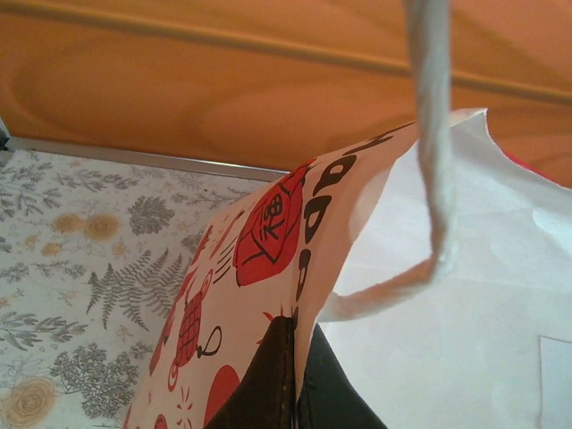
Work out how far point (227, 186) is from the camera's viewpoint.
It's 20.0 in away.
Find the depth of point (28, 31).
15.7 in.
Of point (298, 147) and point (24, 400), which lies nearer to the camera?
It looks like point (24, 400) is nearer.
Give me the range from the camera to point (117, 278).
Estimated at 15.7 in.
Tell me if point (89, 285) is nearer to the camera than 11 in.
nope
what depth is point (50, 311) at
I'd estimate 14.3 in.
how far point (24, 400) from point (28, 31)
About 15.6 in.
